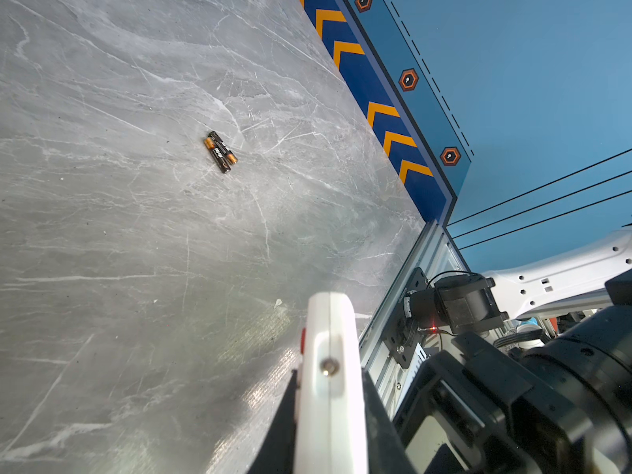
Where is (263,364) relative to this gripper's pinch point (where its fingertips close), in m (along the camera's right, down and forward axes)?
(-0.061, 0.079, 0.198)

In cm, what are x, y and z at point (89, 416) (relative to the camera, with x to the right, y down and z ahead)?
(-16.2, 12.1, 20.3)

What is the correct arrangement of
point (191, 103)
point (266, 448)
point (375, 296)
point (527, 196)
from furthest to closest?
point (527, 196) → point (375, 296) → point (191, 103) → point (266, 448)

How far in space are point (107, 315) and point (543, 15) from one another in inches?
29.49

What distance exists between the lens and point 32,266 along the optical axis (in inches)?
8.24

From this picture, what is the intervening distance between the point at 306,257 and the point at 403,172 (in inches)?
17.99

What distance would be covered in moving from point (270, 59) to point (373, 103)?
31.0cm

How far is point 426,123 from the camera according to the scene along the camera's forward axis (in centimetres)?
62.8

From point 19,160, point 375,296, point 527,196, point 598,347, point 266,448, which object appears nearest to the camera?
point 266,448

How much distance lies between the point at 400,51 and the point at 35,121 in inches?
25.35

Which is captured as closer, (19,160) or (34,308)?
(34,308)

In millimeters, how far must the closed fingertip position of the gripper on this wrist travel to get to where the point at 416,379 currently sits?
83

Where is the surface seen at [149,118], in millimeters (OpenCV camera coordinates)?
(-181, -122, 300)

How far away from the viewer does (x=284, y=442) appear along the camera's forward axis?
0.07 metres

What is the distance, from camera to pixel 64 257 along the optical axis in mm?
222

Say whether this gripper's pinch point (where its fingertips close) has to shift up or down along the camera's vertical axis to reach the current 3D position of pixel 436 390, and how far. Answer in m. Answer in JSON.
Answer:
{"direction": "down", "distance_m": 0.030}

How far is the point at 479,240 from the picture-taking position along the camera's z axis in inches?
26.48

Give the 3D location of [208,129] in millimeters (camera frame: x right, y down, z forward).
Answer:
(-136, -128, 344)

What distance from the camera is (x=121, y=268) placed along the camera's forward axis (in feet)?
0.80

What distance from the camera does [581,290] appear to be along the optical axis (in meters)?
0.34

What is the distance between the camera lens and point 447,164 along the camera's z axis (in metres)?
0.64

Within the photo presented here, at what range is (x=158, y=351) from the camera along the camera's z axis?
0.24 metres

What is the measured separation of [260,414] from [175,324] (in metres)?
0.12

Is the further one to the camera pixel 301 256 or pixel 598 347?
pixel 301 256

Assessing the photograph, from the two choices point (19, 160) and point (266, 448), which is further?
point (19, 160)

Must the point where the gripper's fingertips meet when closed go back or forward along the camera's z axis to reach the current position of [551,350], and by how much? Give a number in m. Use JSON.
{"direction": "forward", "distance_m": 0.057}

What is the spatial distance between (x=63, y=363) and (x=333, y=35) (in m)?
0.76
